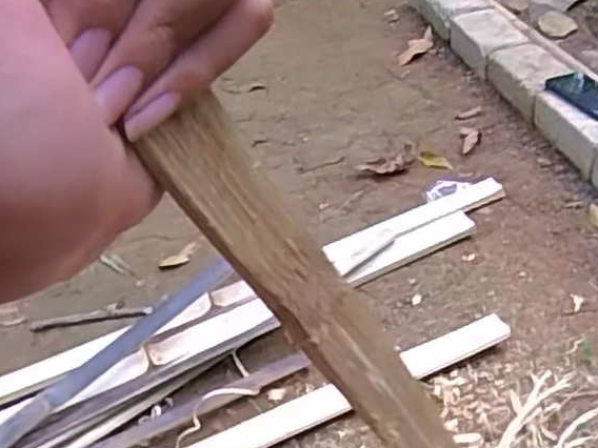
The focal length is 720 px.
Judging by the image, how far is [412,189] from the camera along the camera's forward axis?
1.184 metres

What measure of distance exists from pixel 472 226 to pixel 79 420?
59.0cm

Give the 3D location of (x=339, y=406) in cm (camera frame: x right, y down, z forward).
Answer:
(4.4, 19.7, 78.8)

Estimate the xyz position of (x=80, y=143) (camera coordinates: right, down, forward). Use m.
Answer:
(-0.040, -0.015, 0.133)

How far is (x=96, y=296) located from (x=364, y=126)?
60.6 cm

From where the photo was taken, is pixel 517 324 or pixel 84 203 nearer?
pixel 84 203

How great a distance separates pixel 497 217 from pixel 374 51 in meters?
0.744

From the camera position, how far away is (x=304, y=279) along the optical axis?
0.680 feet

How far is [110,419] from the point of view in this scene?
2.680 ft

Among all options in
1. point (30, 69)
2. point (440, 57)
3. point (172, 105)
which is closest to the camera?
point (30, 69)

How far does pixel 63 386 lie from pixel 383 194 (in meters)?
0.590

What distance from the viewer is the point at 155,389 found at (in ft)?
2.754

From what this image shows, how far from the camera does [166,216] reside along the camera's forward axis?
118.6 centimetres

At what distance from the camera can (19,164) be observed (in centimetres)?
12.7

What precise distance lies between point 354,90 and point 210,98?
139.5cm

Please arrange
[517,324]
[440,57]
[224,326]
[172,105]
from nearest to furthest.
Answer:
[172,105] → [517,324] → [224,326] → [440,57]

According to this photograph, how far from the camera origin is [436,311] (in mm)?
925

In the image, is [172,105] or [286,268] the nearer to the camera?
[172,105]

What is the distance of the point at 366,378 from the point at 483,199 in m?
0.917

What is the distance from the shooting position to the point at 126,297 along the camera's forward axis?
1037 mm

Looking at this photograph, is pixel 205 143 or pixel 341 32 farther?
pixel 341 32

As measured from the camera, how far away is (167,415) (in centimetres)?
81.0

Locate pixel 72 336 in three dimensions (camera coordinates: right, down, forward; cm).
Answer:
(-30.0, 14.8, 98.4)
